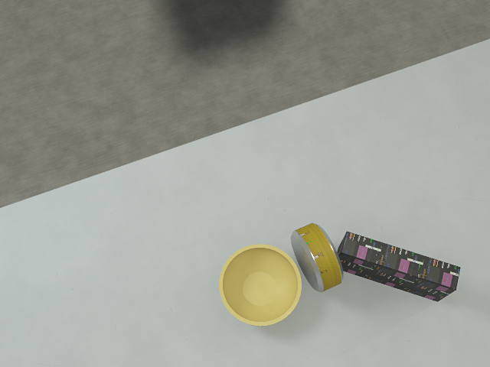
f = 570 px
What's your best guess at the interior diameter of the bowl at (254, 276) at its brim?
9.6 centimetres

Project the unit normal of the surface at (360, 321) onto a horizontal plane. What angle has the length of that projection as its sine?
0 deg

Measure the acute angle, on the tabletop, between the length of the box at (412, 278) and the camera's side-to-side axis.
19 deg

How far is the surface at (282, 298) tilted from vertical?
57 deg

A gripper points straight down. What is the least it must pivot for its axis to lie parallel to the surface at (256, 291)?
90 deg

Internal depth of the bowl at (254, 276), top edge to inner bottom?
2.8 centimetres

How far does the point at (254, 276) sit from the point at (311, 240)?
10.8 centimetres

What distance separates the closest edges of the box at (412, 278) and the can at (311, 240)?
0.5 centimetres

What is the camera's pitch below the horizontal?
67 deg

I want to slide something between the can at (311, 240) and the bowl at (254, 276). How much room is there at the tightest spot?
0.8 centimetres

